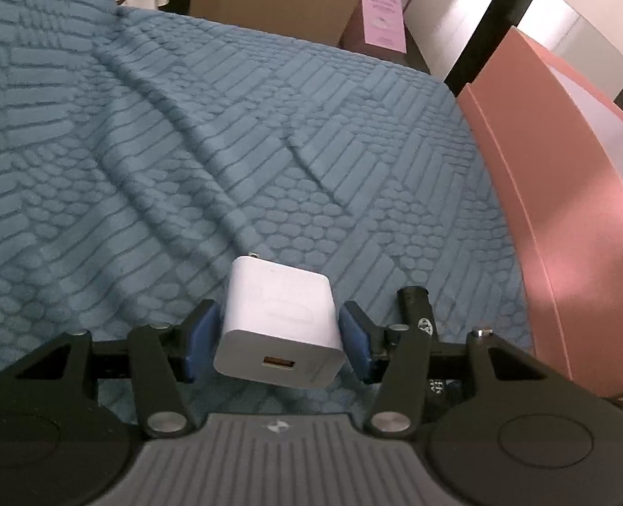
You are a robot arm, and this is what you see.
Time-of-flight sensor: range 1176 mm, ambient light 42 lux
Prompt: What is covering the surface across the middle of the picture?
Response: It is a blue textured fabric cover with a raised pattern.

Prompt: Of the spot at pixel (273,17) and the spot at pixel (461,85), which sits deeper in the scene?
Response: The spot at pixel (273,17) is further away.

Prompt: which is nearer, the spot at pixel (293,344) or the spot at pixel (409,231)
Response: The spot at pixel (293,344) is in front.

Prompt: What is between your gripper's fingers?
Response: A white charger is between my gripper's fingers.

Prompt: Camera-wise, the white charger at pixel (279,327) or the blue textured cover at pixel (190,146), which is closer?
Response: The white charger is closest.

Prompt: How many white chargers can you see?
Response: There is one white charger.

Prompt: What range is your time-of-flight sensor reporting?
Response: My time-of-flight sensor is reporting a range of 1176 mm.

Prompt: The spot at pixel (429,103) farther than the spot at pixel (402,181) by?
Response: Roughly 2.7 in.

